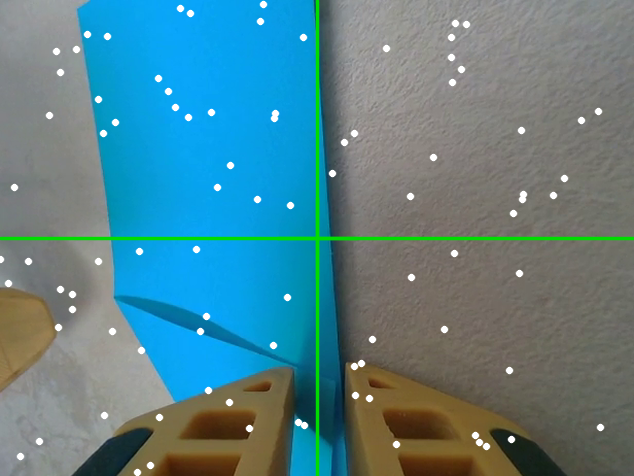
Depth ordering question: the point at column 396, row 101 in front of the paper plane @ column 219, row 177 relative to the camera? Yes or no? Yes.
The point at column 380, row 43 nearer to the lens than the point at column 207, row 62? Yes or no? Yes.
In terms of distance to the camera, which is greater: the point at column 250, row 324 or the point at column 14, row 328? The point at column 14, row 328.
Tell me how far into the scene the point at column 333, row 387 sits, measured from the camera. 9.4 centimeters.
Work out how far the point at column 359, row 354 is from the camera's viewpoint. 9.1 centimeters.
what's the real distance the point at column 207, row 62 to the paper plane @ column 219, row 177 2.8 centimeters.
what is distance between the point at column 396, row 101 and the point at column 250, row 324 6.7 centimeters.
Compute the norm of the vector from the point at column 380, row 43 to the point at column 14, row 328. 16.0 centimeters.
